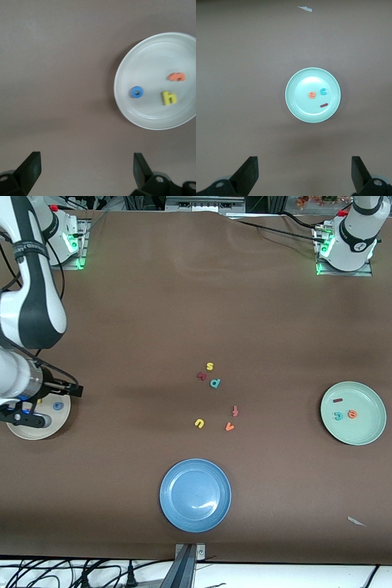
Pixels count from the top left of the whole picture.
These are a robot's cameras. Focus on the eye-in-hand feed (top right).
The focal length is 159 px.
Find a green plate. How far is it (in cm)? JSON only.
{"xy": [293, 101], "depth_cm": 57.8}
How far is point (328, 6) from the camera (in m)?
0.554
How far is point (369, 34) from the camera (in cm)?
56.4
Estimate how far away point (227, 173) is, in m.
0.617
